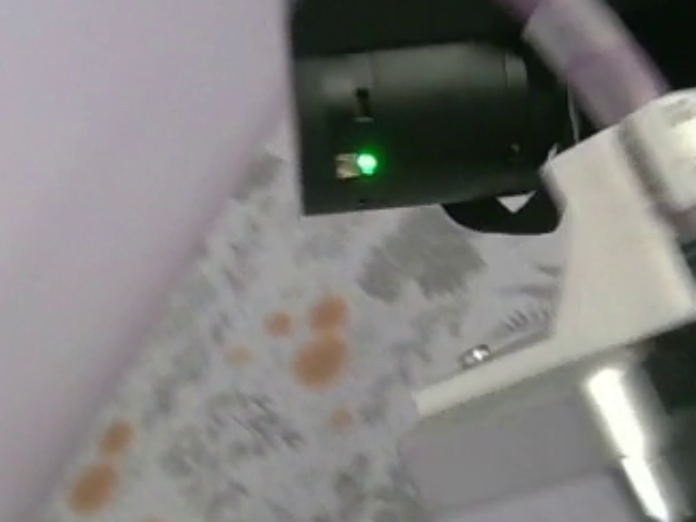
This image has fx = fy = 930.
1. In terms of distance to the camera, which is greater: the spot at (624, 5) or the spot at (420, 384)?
spot at (420, 384)
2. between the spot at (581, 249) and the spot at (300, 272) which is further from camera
spot at (300, 272)
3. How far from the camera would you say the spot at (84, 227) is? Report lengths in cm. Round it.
65
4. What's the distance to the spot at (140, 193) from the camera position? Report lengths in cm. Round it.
70
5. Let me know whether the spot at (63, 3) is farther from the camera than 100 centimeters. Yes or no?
No.
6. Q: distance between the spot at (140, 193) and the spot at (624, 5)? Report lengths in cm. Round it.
55
